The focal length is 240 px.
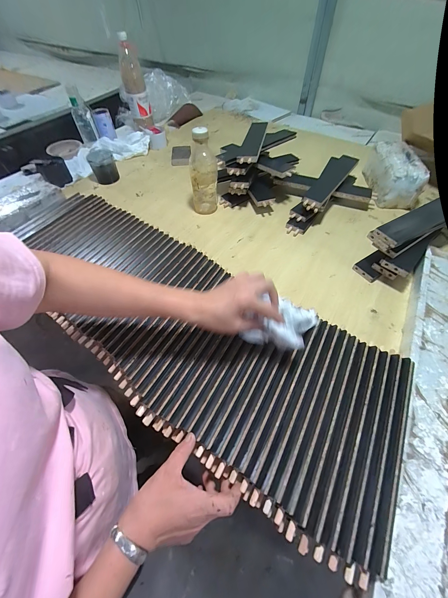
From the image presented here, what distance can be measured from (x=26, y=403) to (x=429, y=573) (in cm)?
46.9

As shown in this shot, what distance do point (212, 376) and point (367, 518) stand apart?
260mm

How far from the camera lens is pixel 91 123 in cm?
91.3

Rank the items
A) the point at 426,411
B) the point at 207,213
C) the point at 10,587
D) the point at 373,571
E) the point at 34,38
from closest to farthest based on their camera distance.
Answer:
the point at 10,587, the point at 373,571, the point at 426,411, the point at 207,213, the point at 34,38

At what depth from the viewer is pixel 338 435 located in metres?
0.35

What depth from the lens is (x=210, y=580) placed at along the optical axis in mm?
880

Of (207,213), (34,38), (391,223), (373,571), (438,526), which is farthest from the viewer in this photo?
(34,38)

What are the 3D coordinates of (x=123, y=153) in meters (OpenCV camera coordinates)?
(-0.380, -0.552, 0.911)

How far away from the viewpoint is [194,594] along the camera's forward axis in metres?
0.86

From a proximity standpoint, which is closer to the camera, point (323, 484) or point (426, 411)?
point (323, 484)

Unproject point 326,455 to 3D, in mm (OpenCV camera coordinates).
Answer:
(141, 217, 333)

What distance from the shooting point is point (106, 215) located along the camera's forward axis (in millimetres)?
657

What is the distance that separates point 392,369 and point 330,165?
2.175 feet

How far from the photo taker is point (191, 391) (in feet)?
1.26

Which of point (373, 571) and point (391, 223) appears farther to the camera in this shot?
point (391, 223)

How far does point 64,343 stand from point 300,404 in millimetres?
1484

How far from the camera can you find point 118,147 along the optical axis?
2.950 feet

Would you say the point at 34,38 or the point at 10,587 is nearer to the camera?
the point at 10,587

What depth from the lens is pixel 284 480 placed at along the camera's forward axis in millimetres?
316

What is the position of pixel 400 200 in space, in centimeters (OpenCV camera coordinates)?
(52.2, -29.2, 71.0)

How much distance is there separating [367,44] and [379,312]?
1.36 m

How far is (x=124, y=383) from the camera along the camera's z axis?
1.307 ft

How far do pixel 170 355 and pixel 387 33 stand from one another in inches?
68.30
